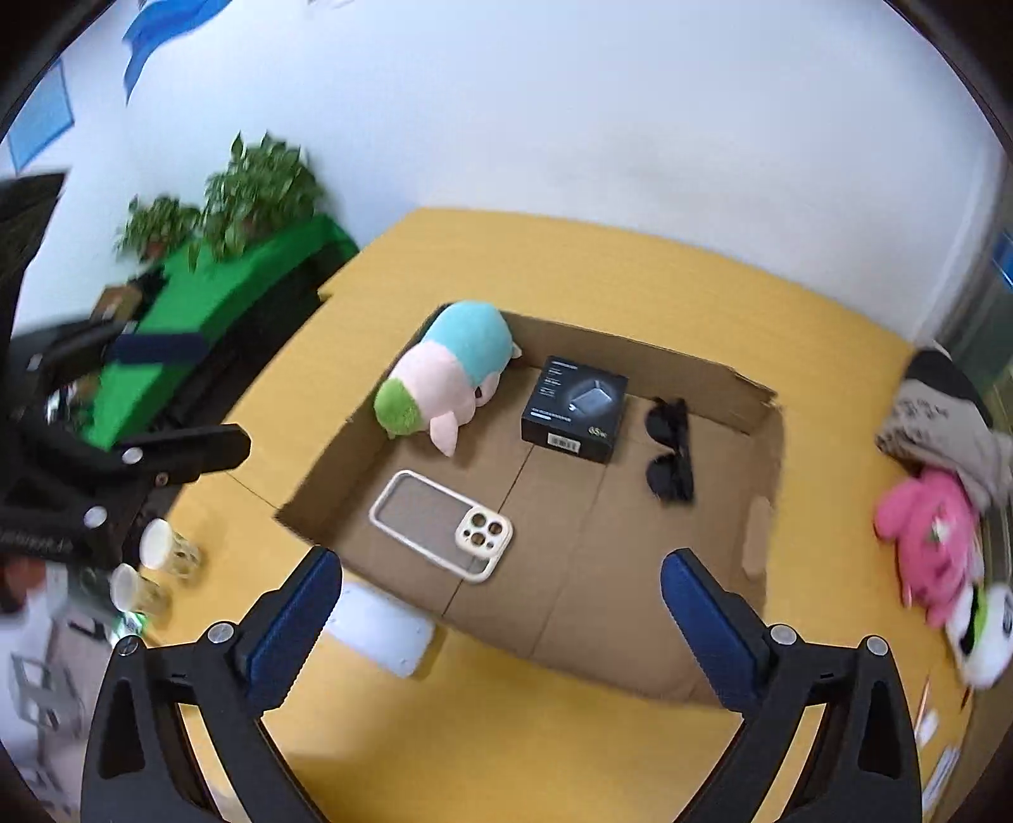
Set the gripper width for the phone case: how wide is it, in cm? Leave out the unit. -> 7.8
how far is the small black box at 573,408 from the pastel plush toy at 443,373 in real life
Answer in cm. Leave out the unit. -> 14.3
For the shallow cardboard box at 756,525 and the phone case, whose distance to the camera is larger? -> phone case
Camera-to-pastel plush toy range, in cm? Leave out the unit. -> 39.8
